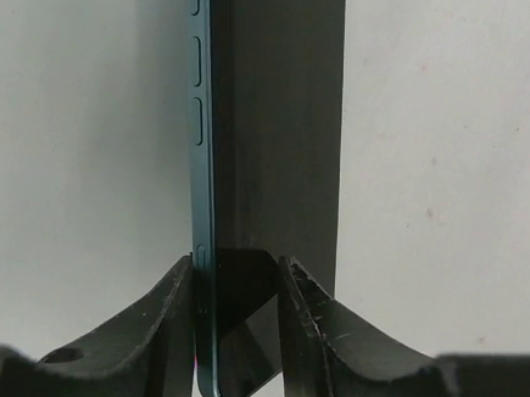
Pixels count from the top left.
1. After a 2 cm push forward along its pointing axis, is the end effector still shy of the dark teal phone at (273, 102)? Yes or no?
yes
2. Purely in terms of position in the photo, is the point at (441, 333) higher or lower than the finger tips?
lower
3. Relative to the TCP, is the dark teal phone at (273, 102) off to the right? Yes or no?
yes
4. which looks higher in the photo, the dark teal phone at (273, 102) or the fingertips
the dark teal phone at (273, 102)
